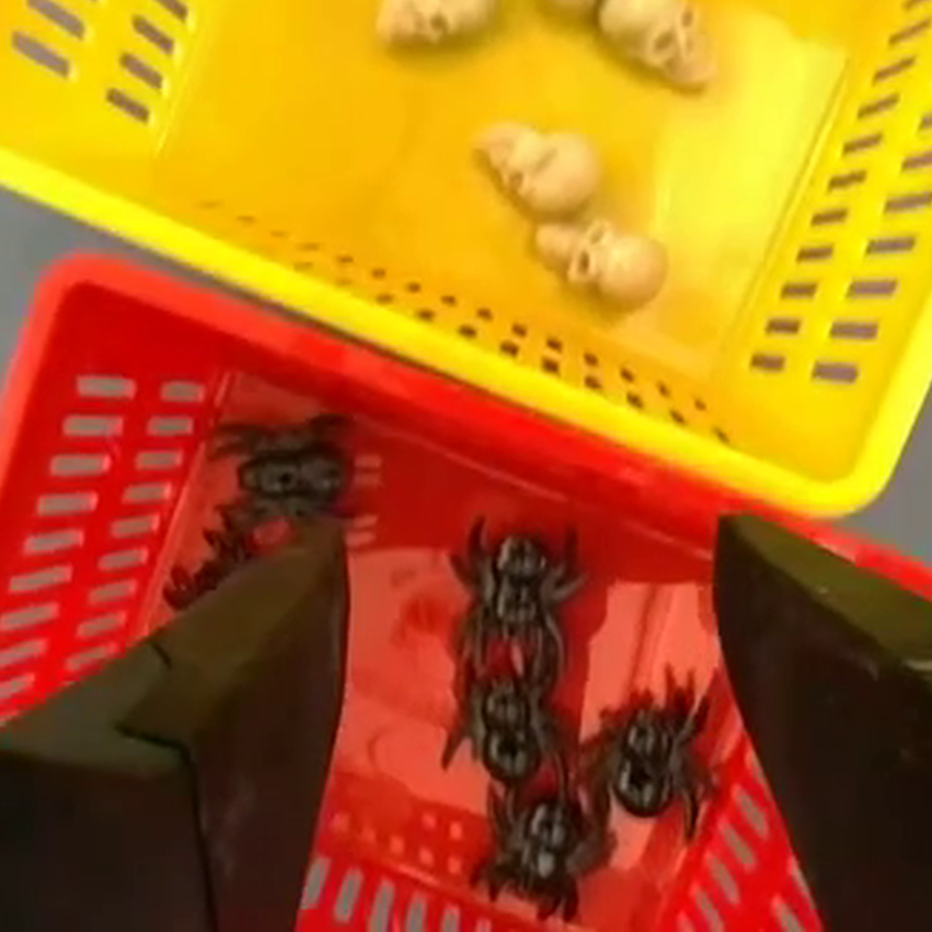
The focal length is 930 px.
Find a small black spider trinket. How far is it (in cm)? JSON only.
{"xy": [548, 830], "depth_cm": 18.7}
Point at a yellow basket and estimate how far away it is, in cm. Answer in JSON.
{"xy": [155, 78], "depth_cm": 18.1}
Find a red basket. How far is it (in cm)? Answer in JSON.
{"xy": [155, 360], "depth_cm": 16.5}
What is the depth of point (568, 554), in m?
0.187
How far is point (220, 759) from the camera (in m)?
0.064
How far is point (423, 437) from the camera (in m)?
0.186
